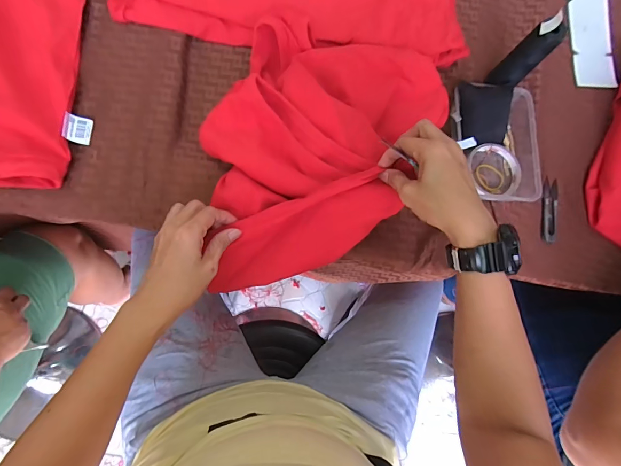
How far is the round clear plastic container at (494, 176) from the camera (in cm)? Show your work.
Endpoints: (494, 144), (494, 200)
Physical size: about 8.4 cm
Size in pixels = 200 - 144 = 56 px
Focal length: about 340 px
Distance from the camera = focal length * physical size / size in pixels = 340 * 8.4 / 56 = 51.0 cm
